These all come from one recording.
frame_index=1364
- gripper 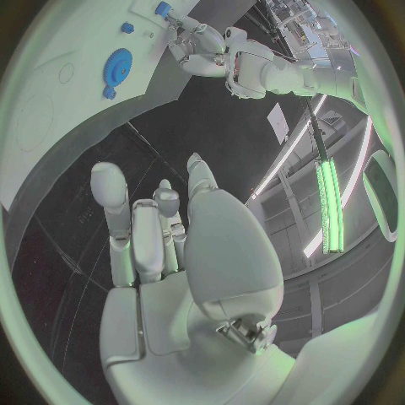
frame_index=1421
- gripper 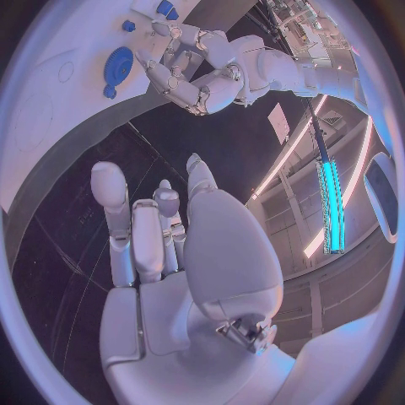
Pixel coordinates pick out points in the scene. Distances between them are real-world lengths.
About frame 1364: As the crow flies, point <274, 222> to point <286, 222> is 1.0 ft.
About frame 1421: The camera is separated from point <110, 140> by 2.0 ft.
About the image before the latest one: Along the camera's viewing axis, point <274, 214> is 8.3 ft out.
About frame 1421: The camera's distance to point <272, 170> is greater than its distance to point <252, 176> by 3.2 ft.
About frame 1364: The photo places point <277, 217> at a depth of 8.1 ft.
